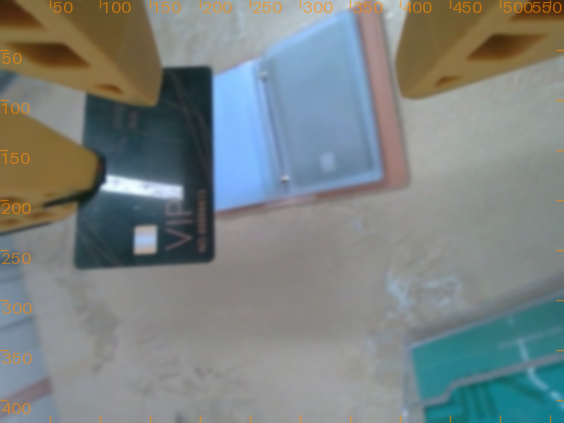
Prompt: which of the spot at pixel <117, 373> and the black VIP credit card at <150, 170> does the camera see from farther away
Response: The spot at pixel <117, 373>

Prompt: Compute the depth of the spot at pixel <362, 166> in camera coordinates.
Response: About 7.9 inches

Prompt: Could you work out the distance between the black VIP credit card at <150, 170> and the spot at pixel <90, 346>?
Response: About 15.9 inches

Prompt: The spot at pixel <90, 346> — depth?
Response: About 17.2 inches

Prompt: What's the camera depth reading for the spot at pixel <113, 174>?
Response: About 5.4 inches

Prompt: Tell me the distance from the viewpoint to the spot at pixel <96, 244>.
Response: About 5.2 inches

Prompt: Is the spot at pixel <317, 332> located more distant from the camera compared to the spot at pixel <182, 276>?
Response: No

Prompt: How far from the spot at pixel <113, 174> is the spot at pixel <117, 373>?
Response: About 14.5 inches

